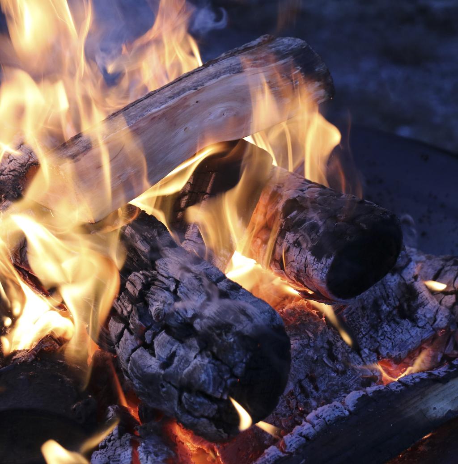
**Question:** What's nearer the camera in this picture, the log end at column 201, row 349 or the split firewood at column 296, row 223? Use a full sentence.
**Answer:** Weighing the log end at column 201, row 349 against the split firewood at column 296, row 223 for camera distance, the nearer is the log end.

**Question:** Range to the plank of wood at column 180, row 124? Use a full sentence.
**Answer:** Seen from the camera, the plank of wood at column 180, row 124 lies at a depth of 65.6 cm.

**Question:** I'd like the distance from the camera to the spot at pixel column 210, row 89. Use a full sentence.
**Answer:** From the look of it, the spot at pixel column 210, row 89 is 66.4 cm from the camera.

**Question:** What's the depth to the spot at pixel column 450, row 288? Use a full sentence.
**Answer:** The depth at the spot at pixel column 450, row 288 is 74.4 cm.

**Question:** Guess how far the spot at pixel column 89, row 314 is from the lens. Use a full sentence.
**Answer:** Measured from the camera, the spot at pixel column 89, row 314 is 63.2 cm away.

